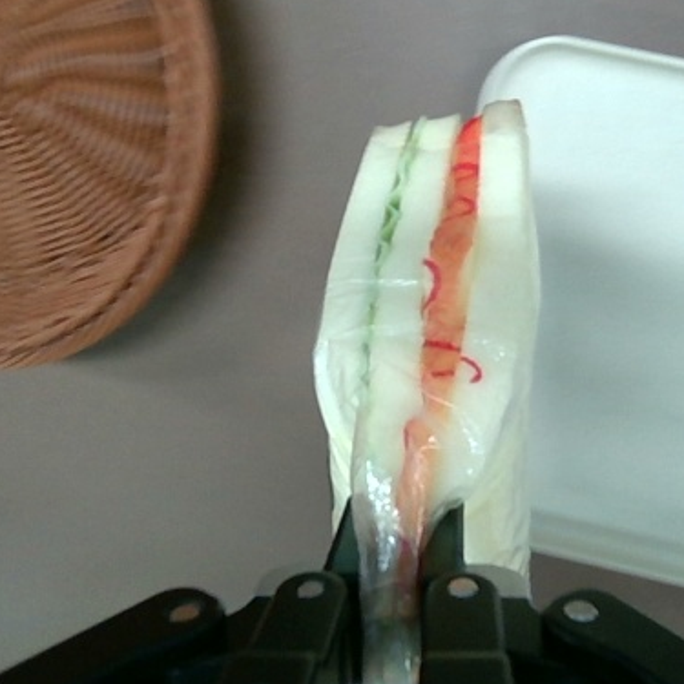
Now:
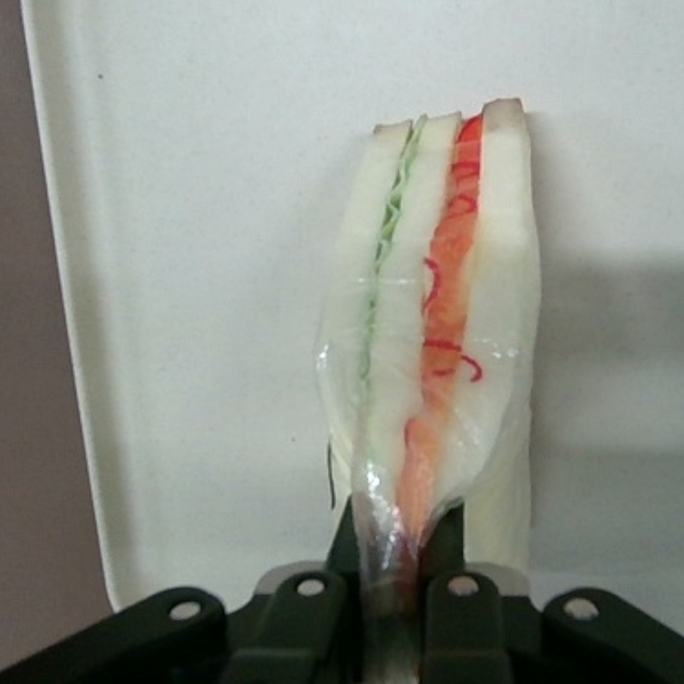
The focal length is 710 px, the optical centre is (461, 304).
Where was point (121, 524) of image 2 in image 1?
hidden
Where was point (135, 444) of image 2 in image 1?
hidden
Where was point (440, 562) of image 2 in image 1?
on the gripper
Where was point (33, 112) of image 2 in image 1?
hidden
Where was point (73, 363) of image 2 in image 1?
hidden
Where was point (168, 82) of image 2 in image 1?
[564, 156]
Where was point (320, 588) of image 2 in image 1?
on the gripper
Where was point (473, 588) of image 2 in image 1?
on the gripper
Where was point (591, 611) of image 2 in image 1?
on the gripper
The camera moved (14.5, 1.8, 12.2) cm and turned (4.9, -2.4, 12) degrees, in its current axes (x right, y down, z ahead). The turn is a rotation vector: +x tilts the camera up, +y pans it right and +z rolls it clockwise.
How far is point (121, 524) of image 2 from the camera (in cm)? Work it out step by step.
In image 1: hidden, so can't triangulate
Depth ≈ 26.3 cm
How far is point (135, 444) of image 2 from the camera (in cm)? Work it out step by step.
In image 1: hidden, so can't triangulate
Depth ≈ 25.5 cm
